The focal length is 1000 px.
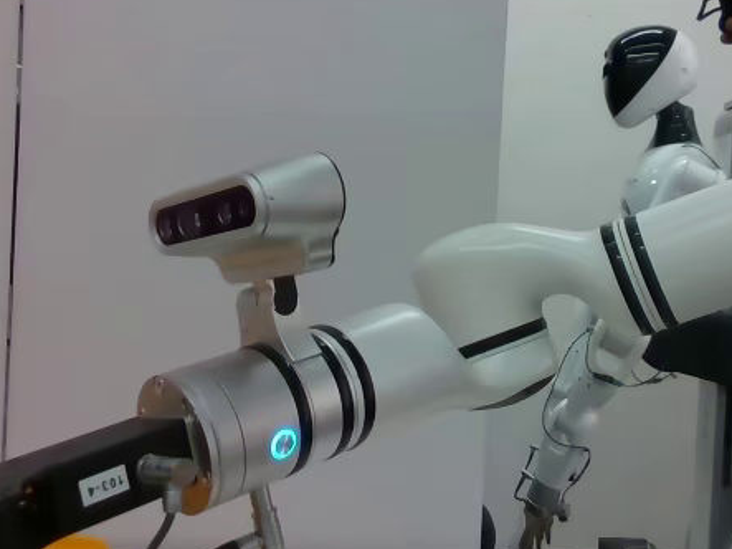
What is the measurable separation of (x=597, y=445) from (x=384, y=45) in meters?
2.052

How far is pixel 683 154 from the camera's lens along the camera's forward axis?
1.896m

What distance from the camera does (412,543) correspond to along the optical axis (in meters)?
0.827

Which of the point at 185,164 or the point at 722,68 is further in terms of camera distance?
the point at 722,68

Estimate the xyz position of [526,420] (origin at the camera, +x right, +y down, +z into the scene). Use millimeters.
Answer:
(418, 382, 2636)

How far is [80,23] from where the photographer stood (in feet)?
2.739

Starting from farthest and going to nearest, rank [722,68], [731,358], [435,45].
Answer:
1. [722,68]
2. [731,358]
3. [435,45]

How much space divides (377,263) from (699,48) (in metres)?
2.027

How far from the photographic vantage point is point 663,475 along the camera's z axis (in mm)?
2640

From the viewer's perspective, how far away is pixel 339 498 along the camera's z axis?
83.2 cm

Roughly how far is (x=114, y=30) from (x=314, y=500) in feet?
1.376

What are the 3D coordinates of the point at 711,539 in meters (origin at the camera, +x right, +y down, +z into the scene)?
(0.685, 0.526, 2.020)

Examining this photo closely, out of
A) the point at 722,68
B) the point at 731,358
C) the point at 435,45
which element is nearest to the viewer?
the point at 435,45

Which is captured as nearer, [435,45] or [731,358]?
[435,45]

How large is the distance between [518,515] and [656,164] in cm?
109.8

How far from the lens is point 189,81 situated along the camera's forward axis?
0.829 meters

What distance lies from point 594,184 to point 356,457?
1.870m

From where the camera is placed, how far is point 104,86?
83.6 cm

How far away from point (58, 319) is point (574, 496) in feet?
6.794

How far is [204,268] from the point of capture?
83.6 cm

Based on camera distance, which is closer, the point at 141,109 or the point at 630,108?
the point at 141,109

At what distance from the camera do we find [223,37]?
82.3 centimetres

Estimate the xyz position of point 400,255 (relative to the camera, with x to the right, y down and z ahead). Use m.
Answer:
(0.028, -0.015, 0.817)
